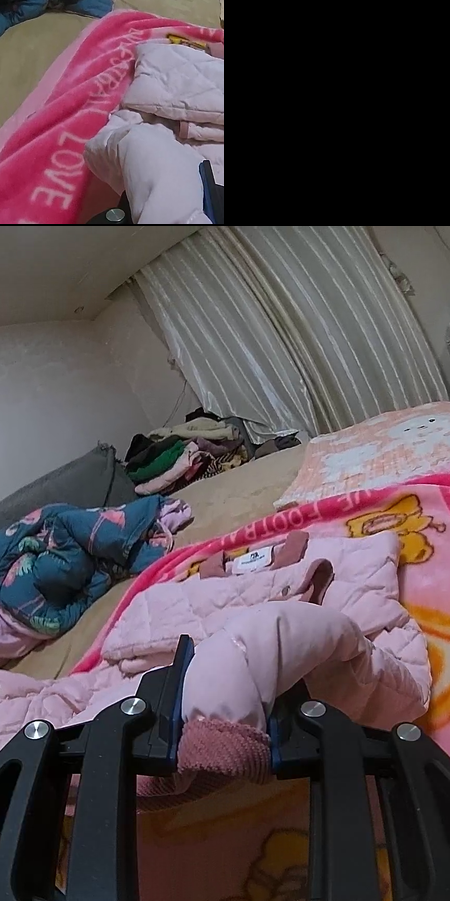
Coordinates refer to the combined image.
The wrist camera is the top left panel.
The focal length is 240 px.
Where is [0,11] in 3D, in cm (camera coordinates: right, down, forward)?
(-37.0, -30.2, 66.3)

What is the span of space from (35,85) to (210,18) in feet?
2.307

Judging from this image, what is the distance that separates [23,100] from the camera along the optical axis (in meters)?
0.447

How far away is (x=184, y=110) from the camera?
334mm

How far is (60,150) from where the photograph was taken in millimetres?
342

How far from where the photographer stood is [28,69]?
1.717ft

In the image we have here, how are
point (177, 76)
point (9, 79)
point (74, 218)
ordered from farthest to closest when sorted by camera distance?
1. point (9, 79)
2. point (177, 76)
3. point (74, 218)

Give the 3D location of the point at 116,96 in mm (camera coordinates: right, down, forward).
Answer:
(9, -28, 444)

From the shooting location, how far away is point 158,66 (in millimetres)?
405

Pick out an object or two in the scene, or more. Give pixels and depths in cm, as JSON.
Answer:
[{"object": "bright pink blanket", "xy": [29, 144], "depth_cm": 33.4}]

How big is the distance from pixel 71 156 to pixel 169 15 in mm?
662

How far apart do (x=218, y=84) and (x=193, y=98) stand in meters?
0.065

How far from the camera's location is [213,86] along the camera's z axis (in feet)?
1.191

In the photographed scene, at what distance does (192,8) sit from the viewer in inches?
35.35

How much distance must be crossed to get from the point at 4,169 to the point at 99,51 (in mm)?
354

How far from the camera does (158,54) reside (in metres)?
0.427

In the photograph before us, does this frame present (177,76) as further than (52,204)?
Yes

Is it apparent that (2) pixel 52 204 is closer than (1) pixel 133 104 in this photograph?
Yes
